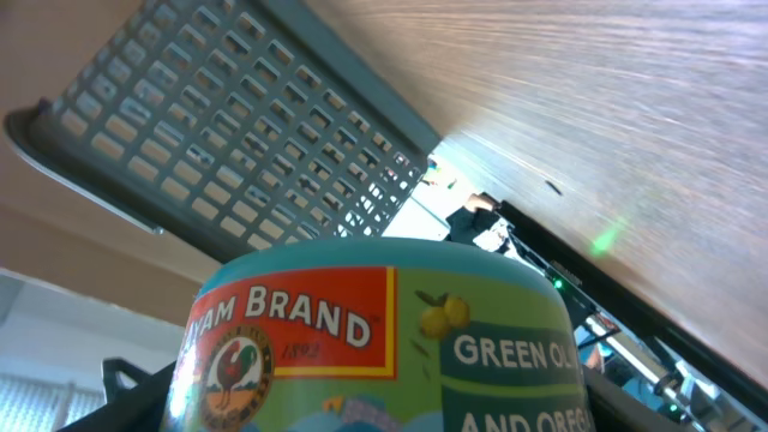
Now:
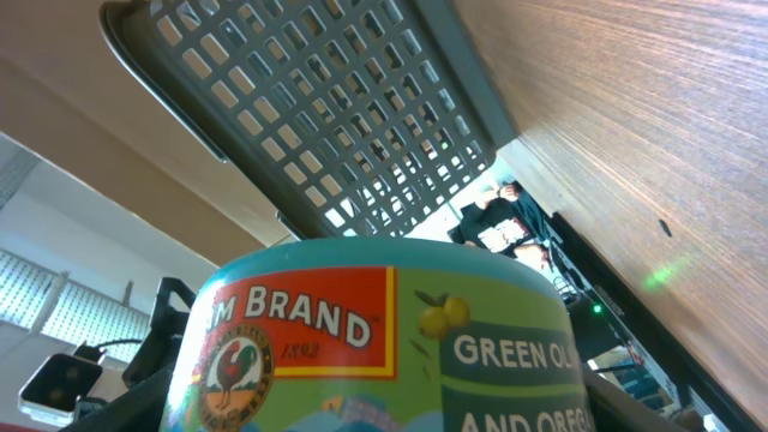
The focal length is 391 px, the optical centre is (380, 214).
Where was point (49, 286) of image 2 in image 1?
[57, 400]
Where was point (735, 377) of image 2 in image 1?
[681, 316]
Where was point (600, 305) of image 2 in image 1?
[560, 280]
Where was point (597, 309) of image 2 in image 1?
[558, 284]
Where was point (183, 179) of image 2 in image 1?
[154, 259]
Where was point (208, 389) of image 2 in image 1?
on the gripper
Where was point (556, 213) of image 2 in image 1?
[504, 202]
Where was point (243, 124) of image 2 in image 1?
[168, 192]
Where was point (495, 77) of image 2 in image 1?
[394, 88]
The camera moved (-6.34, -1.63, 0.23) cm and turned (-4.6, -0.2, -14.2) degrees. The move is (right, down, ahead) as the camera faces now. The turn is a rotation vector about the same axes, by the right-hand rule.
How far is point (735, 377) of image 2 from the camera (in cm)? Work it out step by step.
Match in image 1: (681, 316)
Lens distortion: small
Without the rotation = (681, 316) rotated by (4.6, 0.2, 14.2) degrees = (646, 352)
Parallax in x = 646 - 735 = -89 px
Pixels from centre = 646 - 380 = 266 px
Depth = (focal length * move right - pixels from centre * move ahead) / parallax = (391 * (-6.34) - 266 * 0.23) / (-89) = (-2478.94 - 61.18) / (-89) = -2540.12 / (-89) = 28.5 cm
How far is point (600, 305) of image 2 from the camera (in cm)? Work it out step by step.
Match in image 1: (560, 280)
Lens distortion: small
Without the rotation = (560, 280) rotated by (4.6, 0.2, 14.2) degrees = (541, 290)
Parallax in x = 541 - 600 = -59 px
Pixels from centre = 541 - 380 = 161 px
Depth = (focal length * move right - pixels from centre * move ahead) / parallax = (391 * (-6.34) - 161 * 0.23) / (-59) = (-2478.94 - 37.03) / (-59) = -2515.97 / (-59) = 42.6 cm
